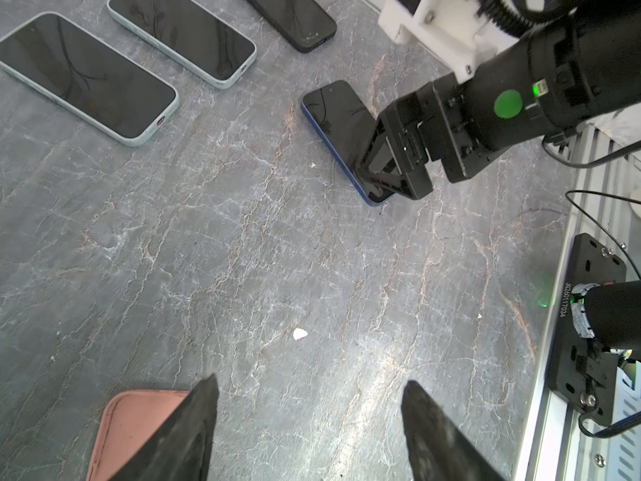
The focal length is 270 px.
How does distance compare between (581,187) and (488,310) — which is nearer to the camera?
(488,310)

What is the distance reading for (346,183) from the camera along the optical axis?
29.8cm

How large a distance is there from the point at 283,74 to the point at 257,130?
0.086m

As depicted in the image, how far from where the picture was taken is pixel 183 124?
0.267 metres

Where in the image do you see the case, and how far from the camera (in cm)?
(134,425), 18.8 cm

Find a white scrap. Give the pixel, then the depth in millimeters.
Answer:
[300,333], 238 millimeters

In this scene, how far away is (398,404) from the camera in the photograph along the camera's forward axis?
0.242 metres

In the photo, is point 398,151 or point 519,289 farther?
point 519,289

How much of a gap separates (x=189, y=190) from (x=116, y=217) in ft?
0.205

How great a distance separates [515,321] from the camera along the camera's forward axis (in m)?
0.302

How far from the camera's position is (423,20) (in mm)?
190

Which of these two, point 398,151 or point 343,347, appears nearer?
point 398,151

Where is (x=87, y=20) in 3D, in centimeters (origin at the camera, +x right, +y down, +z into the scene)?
(-24.9, -21.9, 27.4)

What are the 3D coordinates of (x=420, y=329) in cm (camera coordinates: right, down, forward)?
(9.9, 8.2, 27.0)

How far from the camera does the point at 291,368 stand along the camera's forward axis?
0.747ft

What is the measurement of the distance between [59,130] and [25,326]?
16.1cm

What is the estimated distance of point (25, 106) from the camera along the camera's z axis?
23.2cm

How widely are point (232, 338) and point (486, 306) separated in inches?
10.38

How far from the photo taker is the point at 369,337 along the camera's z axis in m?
0.253
